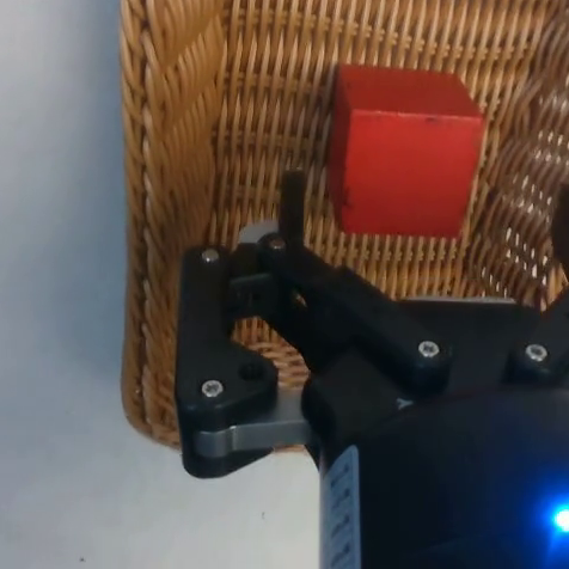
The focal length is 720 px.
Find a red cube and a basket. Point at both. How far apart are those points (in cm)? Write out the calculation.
Red cube: at (407, 132), depth: about 25.6 cm
Basket: at (228, 73), depth: about 29.6 cm
Gap in the image plane: about 7.6 cm
Depth gap = 29.6 - 25.6 = 4.0 cm
Distance = sqrt(gap in the image plane^2 + depth gap^2) = sqrt(7.6^2 + 4.0^2) = 8.6 cm
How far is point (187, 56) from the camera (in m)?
0.261
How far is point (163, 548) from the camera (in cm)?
49.7
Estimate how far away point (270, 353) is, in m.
0.378
